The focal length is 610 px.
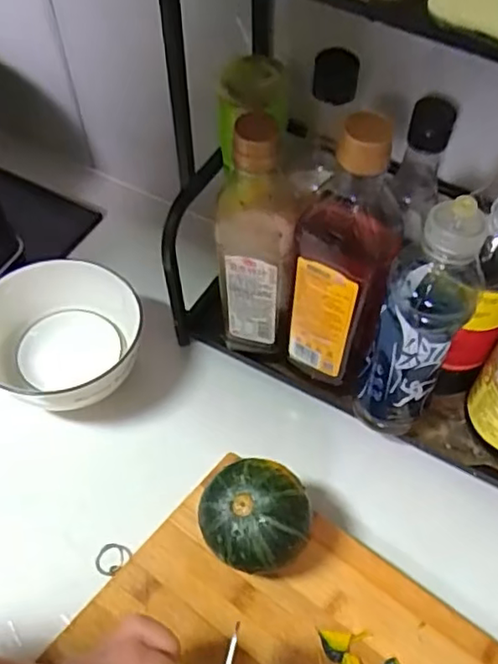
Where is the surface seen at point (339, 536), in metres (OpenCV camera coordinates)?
(0.078, 0.177, 0.498)

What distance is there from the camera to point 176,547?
1.637 ft

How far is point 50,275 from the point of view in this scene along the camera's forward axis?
24.12 inches

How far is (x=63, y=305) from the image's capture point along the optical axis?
62.0 centimetres

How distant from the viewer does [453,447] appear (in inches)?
22.00

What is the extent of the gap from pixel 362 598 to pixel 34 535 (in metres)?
0.327

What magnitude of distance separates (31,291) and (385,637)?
0.447m

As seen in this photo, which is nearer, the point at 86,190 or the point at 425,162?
the point at 425,162

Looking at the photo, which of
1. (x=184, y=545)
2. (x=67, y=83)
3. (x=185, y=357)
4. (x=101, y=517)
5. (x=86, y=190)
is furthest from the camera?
(x=67, y=83)

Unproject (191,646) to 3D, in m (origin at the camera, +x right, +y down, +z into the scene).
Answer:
(-0.046, 0.250, 0.448)

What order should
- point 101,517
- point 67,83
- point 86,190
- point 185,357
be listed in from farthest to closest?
point 67,83 → point 86,190 → point 185,357 → point 101,517

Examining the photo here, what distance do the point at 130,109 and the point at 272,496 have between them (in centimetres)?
68.7

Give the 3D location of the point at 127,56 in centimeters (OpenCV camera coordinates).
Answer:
(-15.3, -33.6, 87.8)

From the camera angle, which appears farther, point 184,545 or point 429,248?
point 184,545

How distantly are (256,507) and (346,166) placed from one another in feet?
0.803

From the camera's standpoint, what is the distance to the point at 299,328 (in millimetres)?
548

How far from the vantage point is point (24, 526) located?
0.589 m

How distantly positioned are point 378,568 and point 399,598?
3.0 centimetres

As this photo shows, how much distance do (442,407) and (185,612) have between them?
0.308 metres

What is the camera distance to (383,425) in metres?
0.547

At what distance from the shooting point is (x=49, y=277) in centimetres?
61.2

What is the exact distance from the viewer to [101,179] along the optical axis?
2.601 feet
